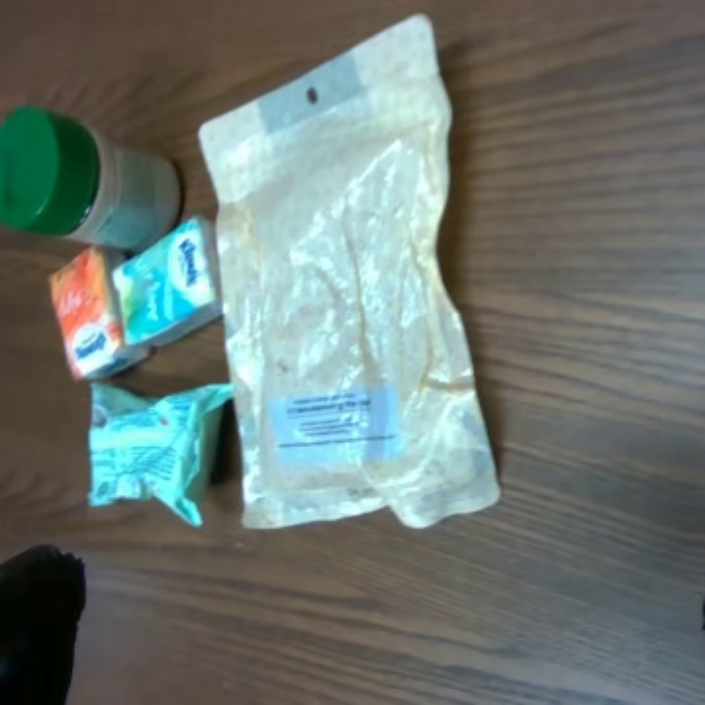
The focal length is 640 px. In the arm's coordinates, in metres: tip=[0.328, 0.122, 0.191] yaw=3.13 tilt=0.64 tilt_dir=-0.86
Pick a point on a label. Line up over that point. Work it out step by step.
Label: at (335, 427)
Spot straight below the gripper: (610, 448)
Error right in the picture ≈ -0.119 m
Error up in the picture ≈ 0.005 m
Picture right, in the arm's axes = (cos(yaw), sin(yaw)) = (cos(3.13), sin(3.13)) = (-1.000, 0.012)
Picture up, in the arm's axes = (-sin(yaw), cos(yaw)) = (-0.012, -1.000)
Move = error right * picture right + error up * picture up = -0.119 * (-1.000, 0.012) + 0.005 * (-0.012, -1.000) = (0.119, -0.006) m
Target = tip + move = (0.328, 0.122) + (0.119, -0.006) = (0.447, 0.116) m
Length of the move = sqrt(0.119^2 + (-0.006)^2) = 0.119 m
Lined up to begin with (within 0.02 m)? 0.119 >= 0.02, so no
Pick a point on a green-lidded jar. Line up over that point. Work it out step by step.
Green-lidded jar: at (83, 188)
Spot straight below the gripper: (610, 448)
Error right in the picture ≈ -0.258 m
Error up in the picture ≈ 0.126 m
Picture right, in the arm's axes = (cos(yaw), sin(yaw)) = (cos(3.13), sin(3.13)) = (-1.000, 0.012)
Picture up, in the arm's axes = (-sin(yaw), cos(yaw)) = (-0.012, -1.000)
Move = error right * picture right + error up * picture up = -0.258 * (-1.000, 0.012) + 0.126 * (-0.012, -1.000) = (0.256, -0.129) m
Target = tip + move = (0.328, 0.122) + (0.256, -0.129) = (0.584, -0.007) m
Length of the move = sqrt(0.256^2 + (-0.129)^2) = 0.287 m
Lined up to begin with (within 0.02 m)? 0.287 >= 0.02, so no
